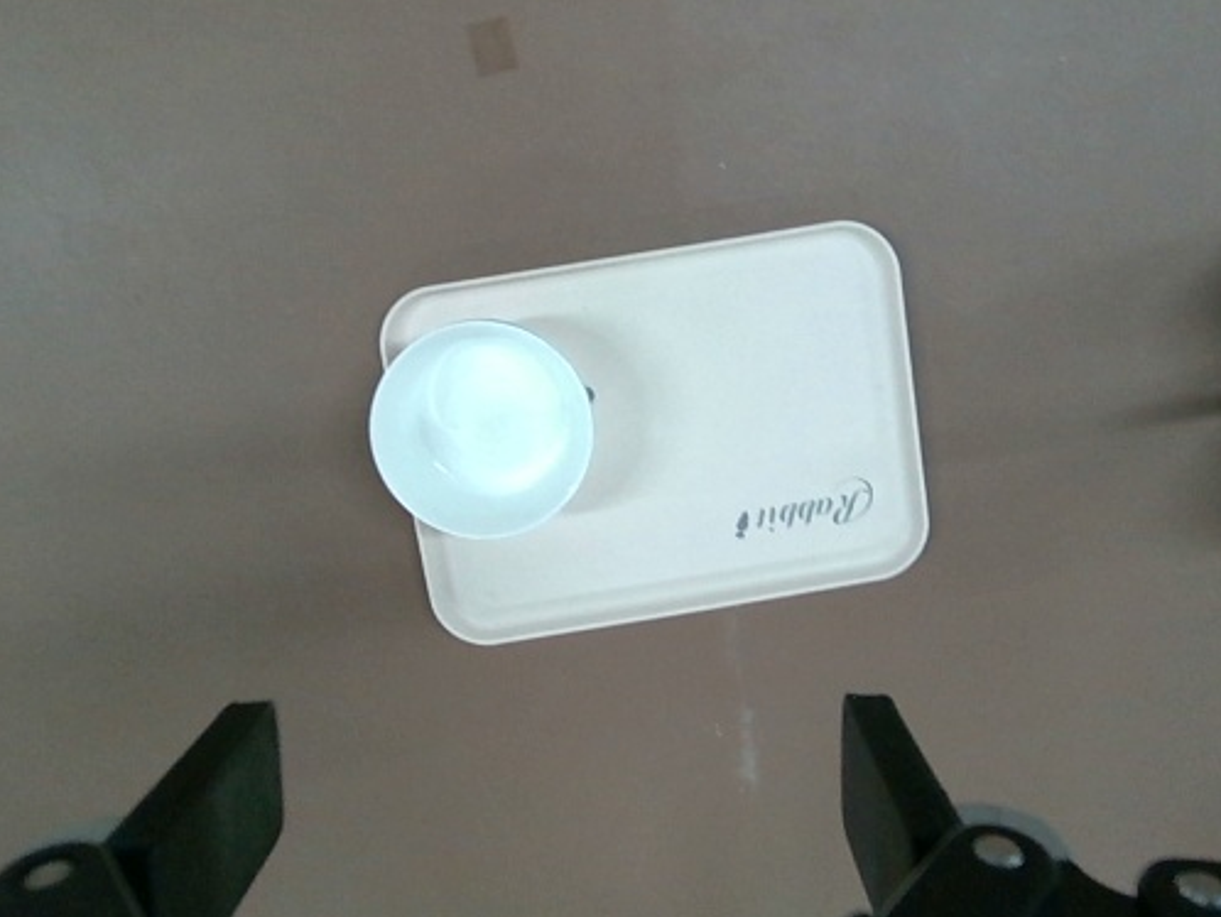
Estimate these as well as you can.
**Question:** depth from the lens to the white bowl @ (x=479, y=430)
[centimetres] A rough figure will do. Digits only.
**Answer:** 55

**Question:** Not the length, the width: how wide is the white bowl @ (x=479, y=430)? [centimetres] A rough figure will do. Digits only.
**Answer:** 12

